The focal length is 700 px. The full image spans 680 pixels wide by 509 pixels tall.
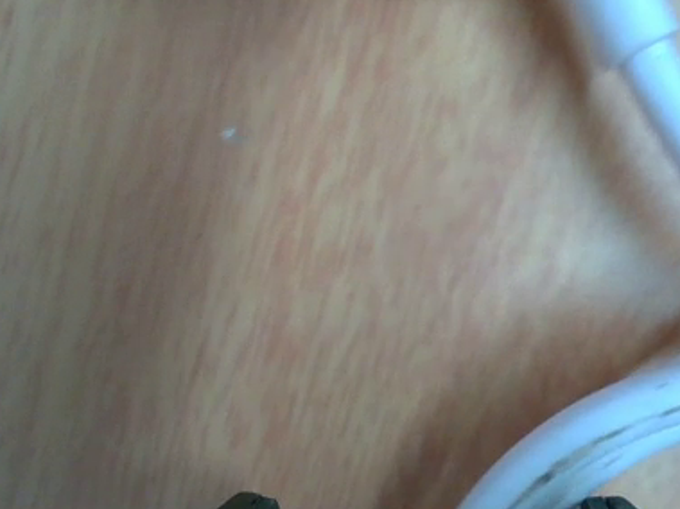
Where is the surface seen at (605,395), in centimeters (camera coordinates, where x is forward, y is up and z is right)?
(8.4, -1.8, 3.3)

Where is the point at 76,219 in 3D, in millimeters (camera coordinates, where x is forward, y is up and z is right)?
(108, 5, -38)

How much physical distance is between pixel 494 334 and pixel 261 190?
0.133 feet

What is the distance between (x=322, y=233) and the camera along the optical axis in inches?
4.13

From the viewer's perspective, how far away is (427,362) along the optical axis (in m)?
0.105

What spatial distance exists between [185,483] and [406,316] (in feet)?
0.138

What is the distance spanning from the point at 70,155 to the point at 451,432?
0.227 feet

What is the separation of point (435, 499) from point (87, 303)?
6.0 cm

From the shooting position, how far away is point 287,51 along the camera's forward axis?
10.4 cm

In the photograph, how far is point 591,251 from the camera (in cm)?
10.2

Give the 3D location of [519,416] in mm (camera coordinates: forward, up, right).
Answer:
(104, -25, 28)

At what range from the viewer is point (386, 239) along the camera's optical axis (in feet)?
0.342

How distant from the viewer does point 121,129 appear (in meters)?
0.106

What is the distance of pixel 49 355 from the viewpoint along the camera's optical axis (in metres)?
0.109

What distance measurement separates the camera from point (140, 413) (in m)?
0.109

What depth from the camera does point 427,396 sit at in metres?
0.105

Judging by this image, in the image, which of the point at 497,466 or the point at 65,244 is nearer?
the point at 497,466

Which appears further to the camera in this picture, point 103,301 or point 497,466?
point 103,301

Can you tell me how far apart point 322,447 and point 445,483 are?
2.0 cm

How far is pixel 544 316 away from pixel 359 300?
28mm
